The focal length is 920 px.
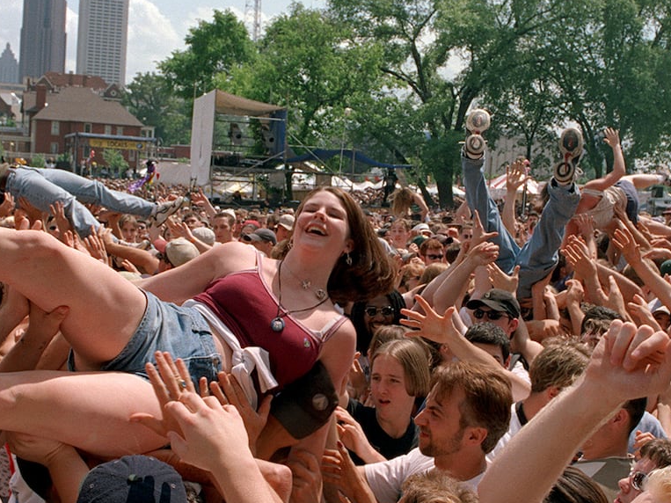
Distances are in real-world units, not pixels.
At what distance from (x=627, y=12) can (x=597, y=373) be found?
3873 cm

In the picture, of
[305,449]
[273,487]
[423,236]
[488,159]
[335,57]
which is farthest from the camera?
[335,57]

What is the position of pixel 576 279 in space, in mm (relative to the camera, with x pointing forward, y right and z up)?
(7968, 2116, -243)

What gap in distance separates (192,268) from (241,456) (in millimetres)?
1936

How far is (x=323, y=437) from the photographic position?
11.9ft

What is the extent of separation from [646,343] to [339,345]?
1.89 meters

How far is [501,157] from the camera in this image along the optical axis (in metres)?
44.7

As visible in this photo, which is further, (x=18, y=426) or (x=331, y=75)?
(x=331, y=75)

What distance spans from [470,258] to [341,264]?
147cm

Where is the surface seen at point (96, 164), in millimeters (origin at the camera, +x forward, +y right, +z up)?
(74122, -19063, 6998)

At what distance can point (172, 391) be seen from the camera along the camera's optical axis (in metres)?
2.36

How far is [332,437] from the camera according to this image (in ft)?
12.3

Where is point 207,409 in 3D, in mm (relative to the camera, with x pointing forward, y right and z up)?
(2234, -309, -381)

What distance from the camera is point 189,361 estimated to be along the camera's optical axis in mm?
3389

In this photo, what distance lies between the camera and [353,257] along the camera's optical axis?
420cm

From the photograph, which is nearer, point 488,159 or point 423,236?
point 423,236

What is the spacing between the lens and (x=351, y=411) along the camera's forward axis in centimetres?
524

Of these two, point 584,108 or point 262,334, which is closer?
point 262,334

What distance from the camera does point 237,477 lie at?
82.7 inches

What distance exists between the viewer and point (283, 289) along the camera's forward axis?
153 inches

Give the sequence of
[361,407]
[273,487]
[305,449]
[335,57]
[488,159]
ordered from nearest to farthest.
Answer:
[273,487], [305,449], [361,407], [488,159], [335,57]

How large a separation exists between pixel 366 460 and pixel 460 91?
3739 cm

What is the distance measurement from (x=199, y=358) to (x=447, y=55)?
38343 mm
